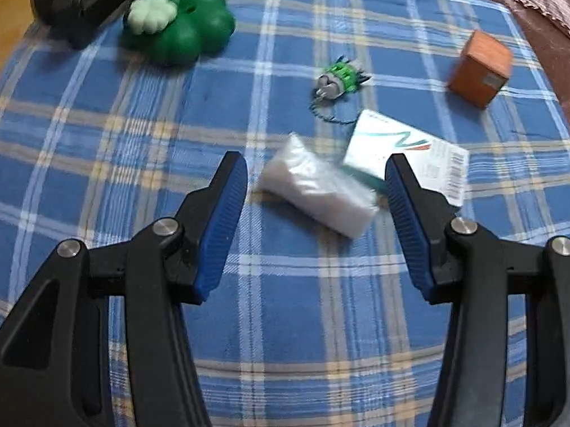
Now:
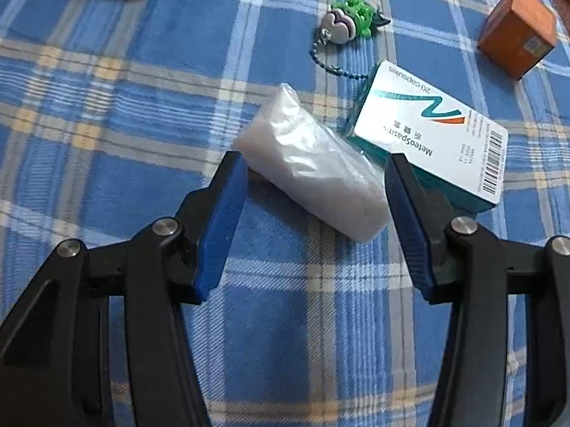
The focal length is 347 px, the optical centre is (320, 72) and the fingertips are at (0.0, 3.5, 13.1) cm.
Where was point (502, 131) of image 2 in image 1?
[463, 152]
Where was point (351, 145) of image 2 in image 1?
[342, 172]
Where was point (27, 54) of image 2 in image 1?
[94, 121]
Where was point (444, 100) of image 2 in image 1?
[413, 134]
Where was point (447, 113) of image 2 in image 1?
[415, 142]
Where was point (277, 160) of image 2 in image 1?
[291, 184]
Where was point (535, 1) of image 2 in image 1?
[492, 42]
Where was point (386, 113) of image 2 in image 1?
[367, 147]
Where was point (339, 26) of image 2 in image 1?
[330, 86]
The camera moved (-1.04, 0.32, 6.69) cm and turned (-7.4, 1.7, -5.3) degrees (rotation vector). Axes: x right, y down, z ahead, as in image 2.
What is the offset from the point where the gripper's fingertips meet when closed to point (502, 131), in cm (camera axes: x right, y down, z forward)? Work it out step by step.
In image 1: (463, 152)
Lens distortion: too large to triangulate
Depth ~ 17.5 cm
Right of the camera ~ 10.3 cm
Down from the camera ~ 3.4 cm
From the fingertips = (right, down, depth) - fingertips = (10.3, 3.4, 17.5) - (0.0, 3.5, 13.1) = (10.3, -0.1, 4.4) cm
Between the fingers? no
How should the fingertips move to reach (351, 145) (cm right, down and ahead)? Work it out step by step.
In image 1: (342, 172)
Lens distortion: small
With the camera's turn undone = (342, 172) rotated by (7.4, -1.7, 5.3) degrees = (324, 126)
Parallax in x = 324 - 351 = -27 px
Pixels from centre = 324 - 320 = 4 px
Depth = (focal length * move right - pixels from centre * move ahead) / parallax = (347 * (-1.04) - 4 * 6.69) / (-27) = (-360.88 - 26.76) / (-27) = -387.64 / (-27) = 14.4 cm
Right of the camera = (x - centre x) * depth / focal length = (351 - 320) * 14.4 / 347 = 1.3 cm
Down from the camera = (y - centre y) * depth / focal length = (145 - 72) * 14.4 / 347 = 3.0 cm
From the fingertips = (right, down, depth) - fingertips = (1.3, 3.0, 14.4) - (0.0, 3.5, 13.1) = (1.3, -0.5, 1.3) cm
Between the fingers? maybe
